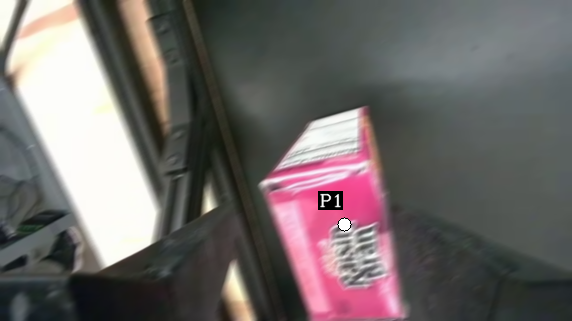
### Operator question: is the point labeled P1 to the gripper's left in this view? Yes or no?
No

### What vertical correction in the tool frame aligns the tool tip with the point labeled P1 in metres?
0.005 m down

